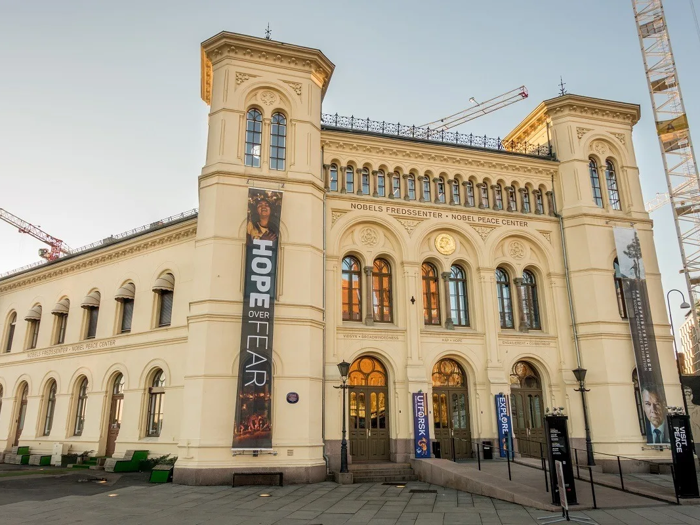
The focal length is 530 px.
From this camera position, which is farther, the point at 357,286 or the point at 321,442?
the point at 357,286

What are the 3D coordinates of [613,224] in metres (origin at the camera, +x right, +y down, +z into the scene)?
(11.91, -1.71, 24.07)

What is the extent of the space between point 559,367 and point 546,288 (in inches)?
137

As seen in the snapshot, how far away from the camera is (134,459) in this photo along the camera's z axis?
67.8 feet

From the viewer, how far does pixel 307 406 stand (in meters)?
18.1

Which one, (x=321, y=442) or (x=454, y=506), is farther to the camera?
(x=321, y=442)

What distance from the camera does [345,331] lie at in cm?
2038

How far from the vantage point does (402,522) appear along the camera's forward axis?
1155 cm

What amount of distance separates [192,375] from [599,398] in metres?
16.0

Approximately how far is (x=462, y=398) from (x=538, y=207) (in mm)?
9584

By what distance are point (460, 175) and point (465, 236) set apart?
2.89m

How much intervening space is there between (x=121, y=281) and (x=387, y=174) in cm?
1365

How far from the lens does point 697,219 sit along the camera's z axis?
4670 centimetres

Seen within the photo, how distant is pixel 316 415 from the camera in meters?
18.3

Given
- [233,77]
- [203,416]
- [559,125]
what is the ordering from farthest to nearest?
1. [559,125]
2. [233,77]
3. [203,416]

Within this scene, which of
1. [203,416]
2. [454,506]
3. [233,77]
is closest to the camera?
[454,506]

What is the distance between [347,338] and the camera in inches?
802

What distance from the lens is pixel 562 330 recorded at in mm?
22982

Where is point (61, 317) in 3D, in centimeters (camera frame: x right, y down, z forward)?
(-1542, 293, 2786)

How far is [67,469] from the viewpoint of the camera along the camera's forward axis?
70.9 feet

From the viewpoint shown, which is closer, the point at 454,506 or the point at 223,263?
the point at 454,506

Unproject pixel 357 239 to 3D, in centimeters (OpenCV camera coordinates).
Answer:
(29, -97, 2182)

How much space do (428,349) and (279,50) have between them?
44.1 ft
